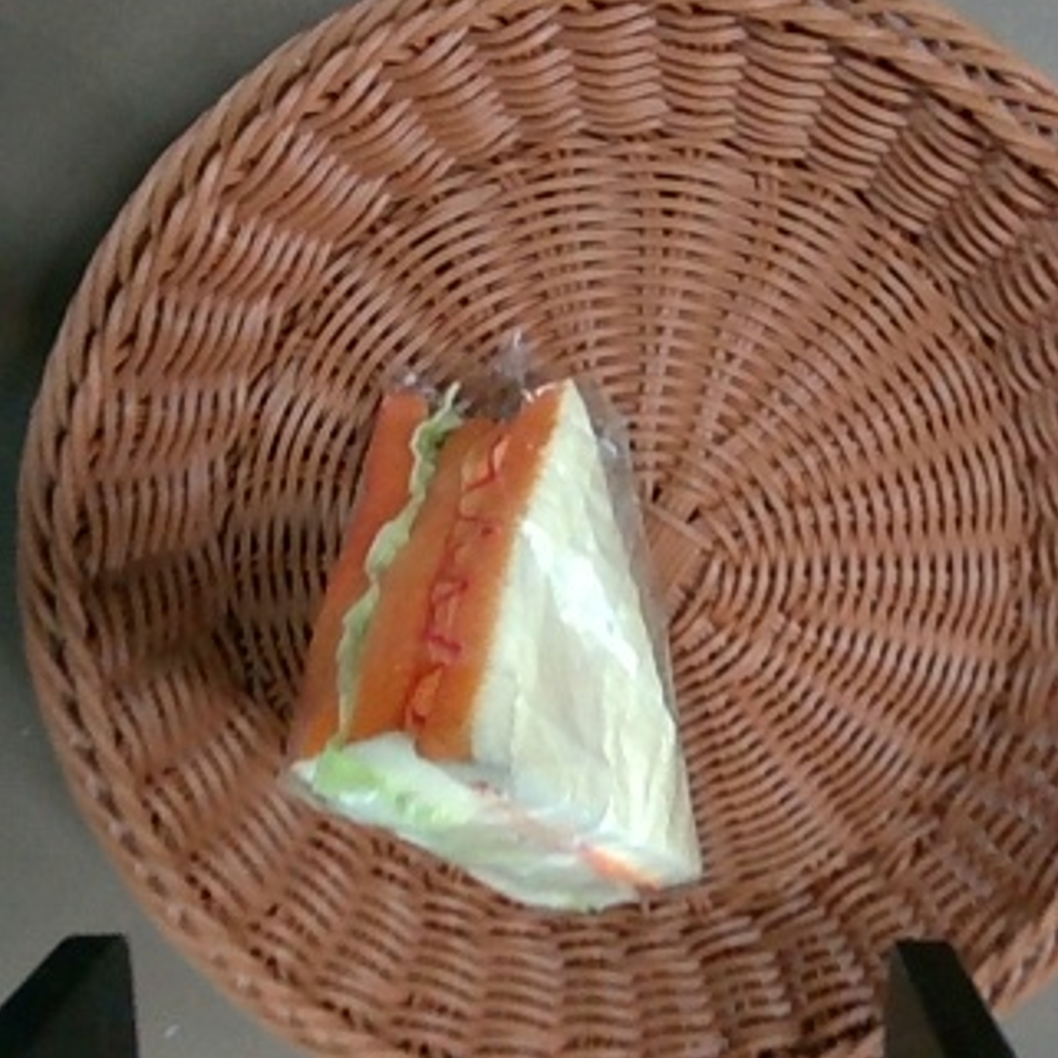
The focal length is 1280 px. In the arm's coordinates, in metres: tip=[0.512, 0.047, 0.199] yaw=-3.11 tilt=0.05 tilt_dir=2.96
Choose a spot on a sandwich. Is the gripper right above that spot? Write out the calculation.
Sandwich: at (512, 670)
Where the gripper would land: (528, 762)
Offset right in the image ≈ -0.003 m
Offset up in the image ≈ 0.015 m
Image right, in the arm's axes = (cos(yaw), sin(yaw)) = (cos(-3.11), sin(-3.11)) = (-1.000, -0.032)
Image up, in the arm's axes = (-sin(yaw), cos(yaw)) = (0.032, -1.000)
Move = offset right × image right + offset up × image up = -0.003 × (-1.000, -0.032) + 0.015 × (0.032, -1.000) = (0.003, -0.015) m
Goal = tip + move = (0.512, 0.047) + (0.003, -0.015) = (0.515, 0.032) m
Length of the move = √(0.003² + (-0.015)²) = 0.015 m
Lined up (within 0.02 m)? 0.015 < 0.02, so yes
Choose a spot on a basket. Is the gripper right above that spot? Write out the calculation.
Basket: at (1003, 403)
Where the gripper would land: (528, 762)
Offset right in the image ≈ 0.127 m
Offset up in the image ≈ 0.058 m
Image right, in the arm's axes = (cos(yaw), sin(yaw)) = (cos(-3.11), sin(-3.11)) = (-1.000, -0.032)
Image up, in the arm's axes = (-sin(yaw), cos(yaw)) = (0.032, -1.000)
Move = offset right × image right + offset up × image up = 0.127 × (-1.000, -0.032) + 0.058 × (0.032, -1.000) = (-0.125, -0.062) m
Goal = tip + move = (0.512, 0.047) + (-0.125, -0.062) = (0.387, -0.015) m
Length of the move = √((-0.125)² + (-0.062)²) = 0.140 m
Lined up (within 0.02 m)? 0.140 ≥ 0.02, so no
